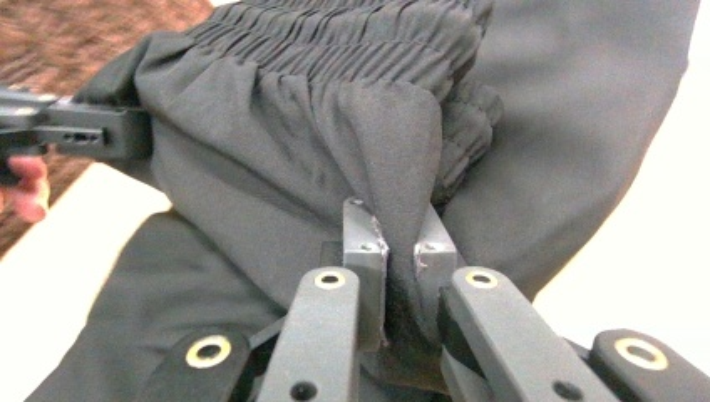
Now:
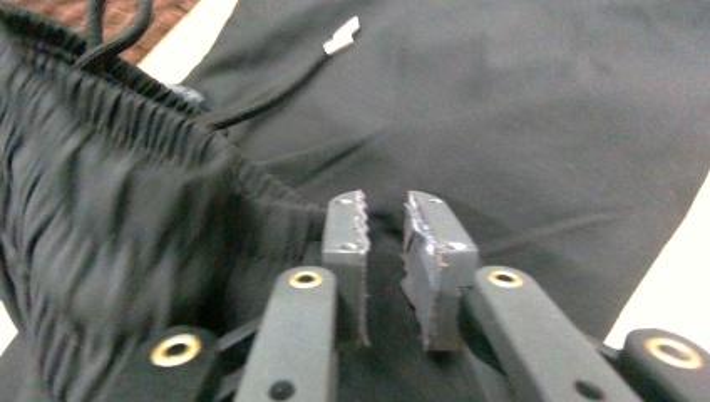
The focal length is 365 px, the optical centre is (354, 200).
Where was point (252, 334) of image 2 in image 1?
on the gripper
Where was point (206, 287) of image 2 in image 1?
moved
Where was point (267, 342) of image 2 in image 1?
on the gripper
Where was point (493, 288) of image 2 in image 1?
on the gripper
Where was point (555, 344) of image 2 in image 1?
on the gripper
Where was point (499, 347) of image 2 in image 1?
on the gripper
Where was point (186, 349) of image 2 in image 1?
on the gripper
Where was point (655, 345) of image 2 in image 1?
on the gripper
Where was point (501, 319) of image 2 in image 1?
on the gripper
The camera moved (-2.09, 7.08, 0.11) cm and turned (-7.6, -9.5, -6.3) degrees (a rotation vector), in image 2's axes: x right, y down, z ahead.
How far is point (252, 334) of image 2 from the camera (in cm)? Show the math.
Match in image 1: it moves with the camera, so can't triangulate
Depth by eye ≈ 6.6 cm
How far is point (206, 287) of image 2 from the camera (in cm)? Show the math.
Match in image 1: it moved, so can't triangulate
Depth by eye ≈ 9.7 cm
